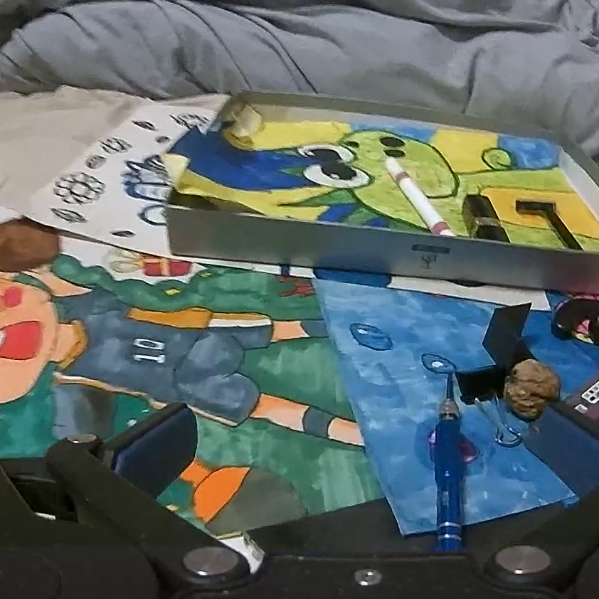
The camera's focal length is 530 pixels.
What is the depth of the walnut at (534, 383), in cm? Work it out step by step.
True size ≈ 2.8 cm
Opposite edges: (510, 408), (550, 368)
Apparent size = sqrt((550 - 510)^2 + (408 - 368)^2) = 57 px
Depth = focal length * true size / apparent size = 530 * 2.8 / 57 = 26.0 cm
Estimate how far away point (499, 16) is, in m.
0.540
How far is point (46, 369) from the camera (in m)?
0.229
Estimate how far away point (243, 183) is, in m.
0.398
